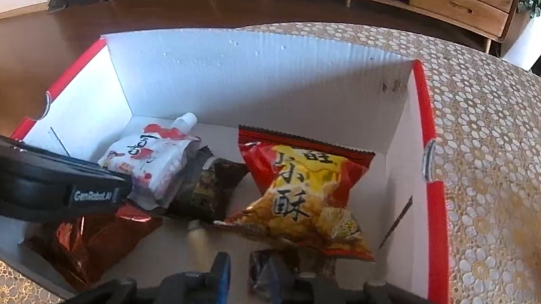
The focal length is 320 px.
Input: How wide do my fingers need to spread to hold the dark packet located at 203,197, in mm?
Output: About 40 mm.
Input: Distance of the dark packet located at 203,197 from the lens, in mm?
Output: About 236 mm.
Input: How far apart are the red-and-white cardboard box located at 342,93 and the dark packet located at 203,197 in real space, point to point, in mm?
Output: About 139 mm.
